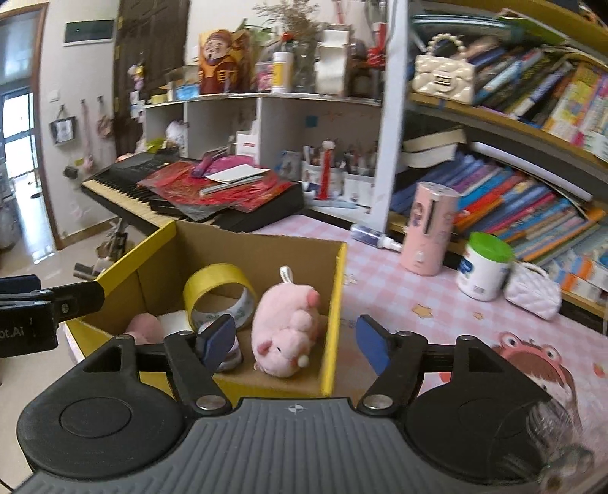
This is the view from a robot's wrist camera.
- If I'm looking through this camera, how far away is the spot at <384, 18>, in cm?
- around 56.0 cm
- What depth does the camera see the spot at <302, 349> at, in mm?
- around 284 mm
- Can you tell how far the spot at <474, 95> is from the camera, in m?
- around 0.404 m
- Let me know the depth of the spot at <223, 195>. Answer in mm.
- around 643 mm
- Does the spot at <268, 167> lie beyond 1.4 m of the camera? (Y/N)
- N
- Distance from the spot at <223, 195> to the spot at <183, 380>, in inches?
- around 24.3 in
